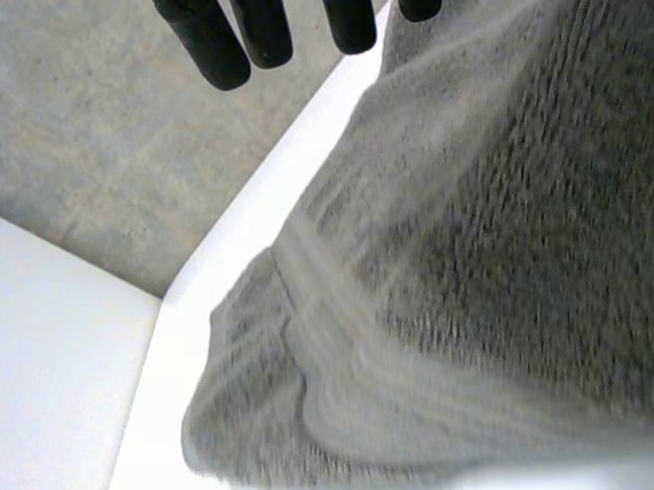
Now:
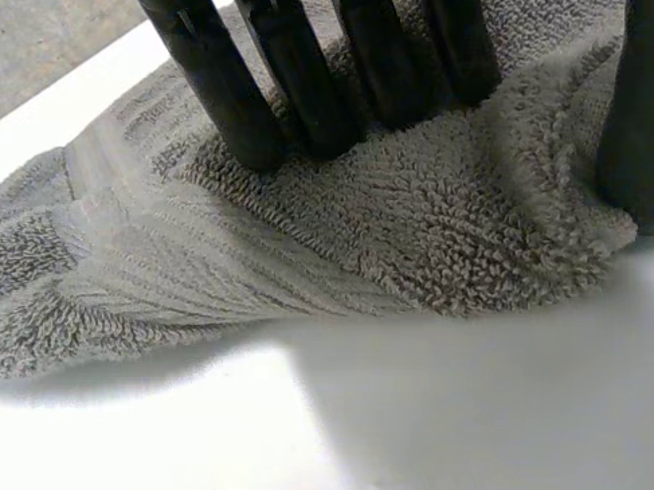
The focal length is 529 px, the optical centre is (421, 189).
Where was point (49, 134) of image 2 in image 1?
[256, 226]
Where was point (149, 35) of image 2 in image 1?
[313, 117]
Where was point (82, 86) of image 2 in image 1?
[271, 177]
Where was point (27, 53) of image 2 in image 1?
[226, 158]
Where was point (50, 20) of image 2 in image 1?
[236, 127]
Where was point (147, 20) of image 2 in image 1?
[308, 103]
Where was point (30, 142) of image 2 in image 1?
[244, 236]
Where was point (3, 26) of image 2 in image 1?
[205, 142]
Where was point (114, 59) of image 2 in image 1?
[291, 146]
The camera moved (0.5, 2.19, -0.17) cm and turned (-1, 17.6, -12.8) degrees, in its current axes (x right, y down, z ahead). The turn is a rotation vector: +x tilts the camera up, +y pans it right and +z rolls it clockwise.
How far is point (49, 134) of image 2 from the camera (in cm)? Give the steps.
In image 1: (256, 226)
Lens distortion: small
Corrected for the turn = (256, 226) rotated by (1, -17.6, 12.8) degrees = (49, 158)
Shift in y = 158 − 134 = 24 px
Pixels from centre = 158 − 189 = -31 px
Depth = (focal length × move down − pixels from centre × move ahead) / shift = (529 × 2.19 − (-31) × (-0.17)) / 24 = (1158.51 − 5.27) / 24 = 1153.24 / 24 = 48.1 cm
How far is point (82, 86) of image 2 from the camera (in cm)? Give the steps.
In image 1: (271, 177)
Lens distortion: small
Corrected for the turn = (271, 177) rotated by (1, -17.6, 12.8) degrees = (82, 107)
Shift in y = 107 − 86 = 21 px
Pixels from centre = 107 − 189 = -82 px
Depth = (focal length × move down − pixels from centre × move ahead) / shift = (529 × 2.19 − (-82) × (-0.17)) / 21 = (1158.51 − 13.94) / 21 = 1144.57 / 21 = 54.5 cm
